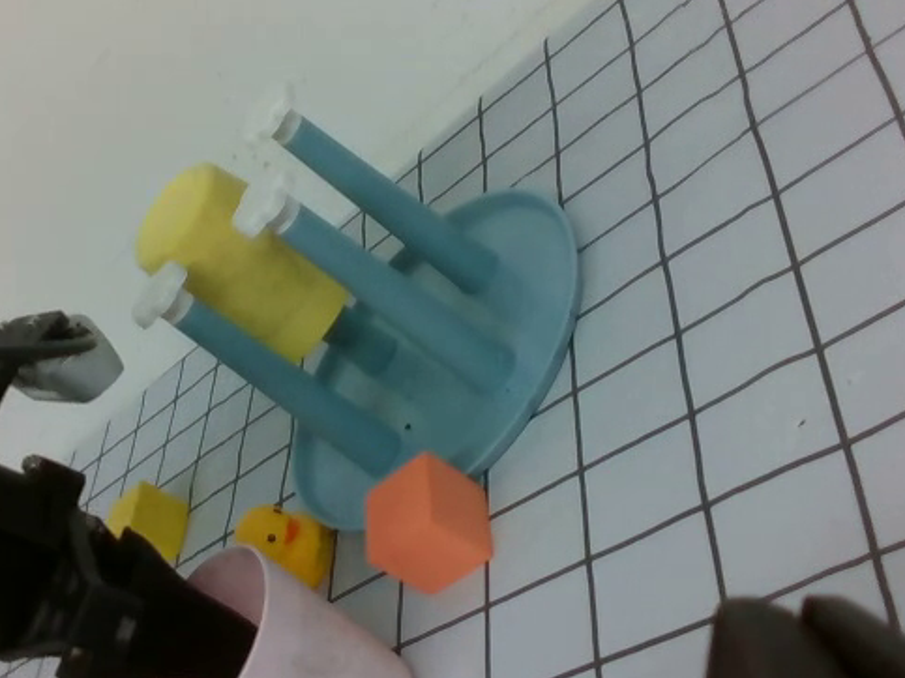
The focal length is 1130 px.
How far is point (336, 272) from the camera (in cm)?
43.5
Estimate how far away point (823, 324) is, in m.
0.385
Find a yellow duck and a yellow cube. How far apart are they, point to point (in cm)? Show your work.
Yellow duck: at (296, 542), depth ≈ 50.6 cm
Yellow cube: at (156, 514), depth ≈ 62.1 cm
Difference across the image ≈ 8.0 cm
Depth difference = 62.1 - 50.6 = 11.5 cm
Straight-line distance = sqrt(difference across the image^2 + depth difference^2) = sqrt(8.0^2 + 11.5^2) = 14.0 cm
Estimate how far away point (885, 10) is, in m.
0.439
